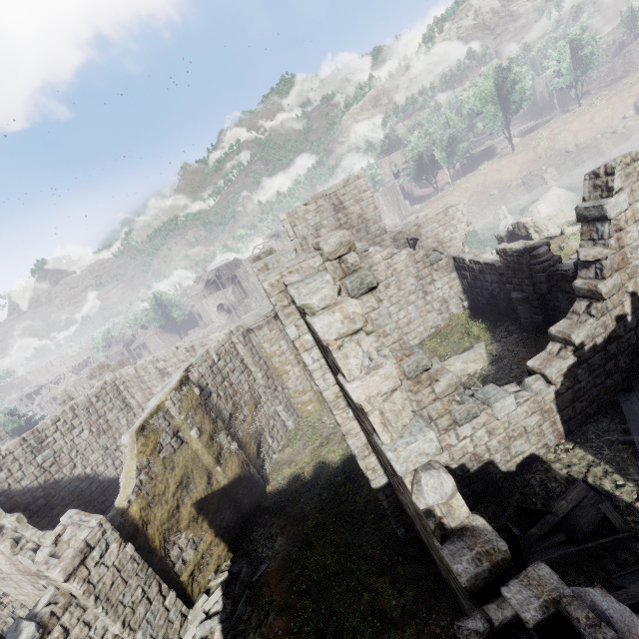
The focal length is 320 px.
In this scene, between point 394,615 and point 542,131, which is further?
point 542,131

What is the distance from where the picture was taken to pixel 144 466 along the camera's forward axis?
32.6 ft

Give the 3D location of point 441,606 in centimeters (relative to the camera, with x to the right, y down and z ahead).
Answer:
(280, 656, 730)

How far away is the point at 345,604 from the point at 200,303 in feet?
245

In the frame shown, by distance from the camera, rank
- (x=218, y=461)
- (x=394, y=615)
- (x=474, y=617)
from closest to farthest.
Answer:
(x=474, y=617) → (x=394, y=615) → (x=218, y=461)

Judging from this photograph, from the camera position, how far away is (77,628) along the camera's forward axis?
7.54 meters

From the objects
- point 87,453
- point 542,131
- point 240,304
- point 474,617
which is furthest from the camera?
point 240,304

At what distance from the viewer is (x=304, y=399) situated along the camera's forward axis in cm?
1712

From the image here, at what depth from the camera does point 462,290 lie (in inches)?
714

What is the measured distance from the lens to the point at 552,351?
29.6 feet

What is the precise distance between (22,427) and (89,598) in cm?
5071

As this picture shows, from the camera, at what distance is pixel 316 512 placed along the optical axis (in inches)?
452

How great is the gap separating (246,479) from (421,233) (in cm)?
1876

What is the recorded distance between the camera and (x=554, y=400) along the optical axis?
344 inches

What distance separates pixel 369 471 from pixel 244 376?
9.30 meters

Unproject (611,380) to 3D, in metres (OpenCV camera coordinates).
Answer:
(8.36, 1.76, 9.15)

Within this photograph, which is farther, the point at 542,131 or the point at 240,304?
the point at 240,304

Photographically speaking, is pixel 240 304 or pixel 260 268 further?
pixel 240 304

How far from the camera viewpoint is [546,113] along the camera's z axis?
67.6 m

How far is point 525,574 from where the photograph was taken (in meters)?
3.86

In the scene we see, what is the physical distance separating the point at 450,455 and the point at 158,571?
29.8 ft

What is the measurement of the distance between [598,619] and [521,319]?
12667mm

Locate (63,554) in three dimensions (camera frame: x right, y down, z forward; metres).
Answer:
(-6.11, 5.61, 7.62)
